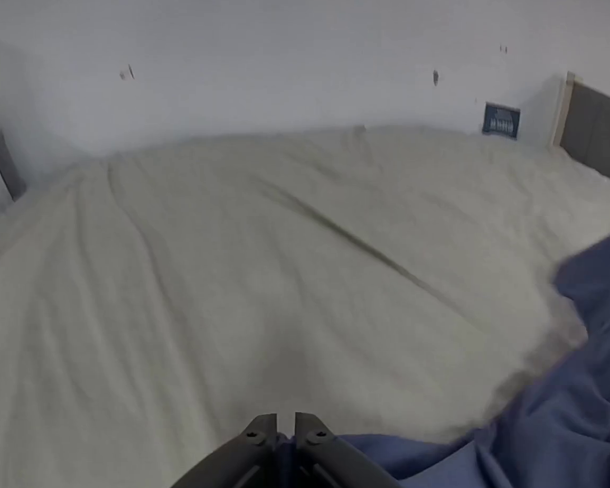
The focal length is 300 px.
### Give a pixel on the beige bedsheet, and its distance along the optical axis in centimetres.
(213, 263), 38 centimeters

